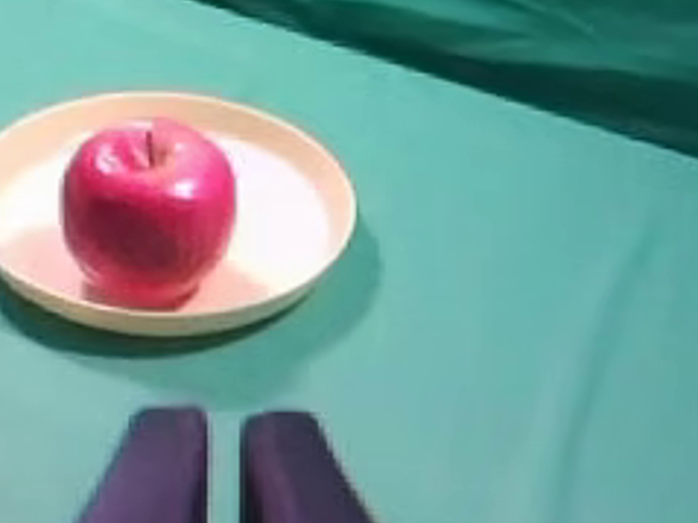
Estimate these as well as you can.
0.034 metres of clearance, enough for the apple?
no
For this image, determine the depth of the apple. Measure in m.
0.602 metres
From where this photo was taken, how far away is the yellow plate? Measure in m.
0.686 metres
